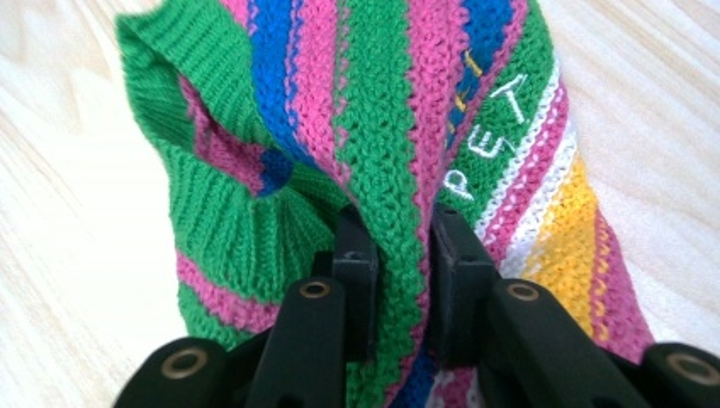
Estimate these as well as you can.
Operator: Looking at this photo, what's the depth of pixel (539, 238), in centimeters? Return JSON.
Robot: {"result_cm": 9.4}
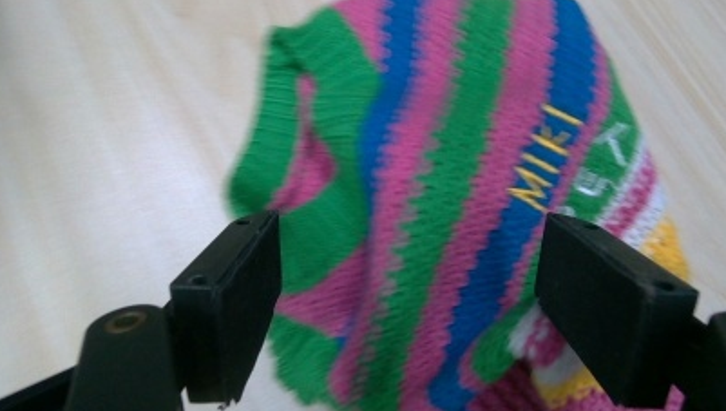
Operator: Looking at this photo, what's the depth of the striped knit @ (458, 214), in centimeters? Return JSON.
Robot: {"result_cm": 11.8}
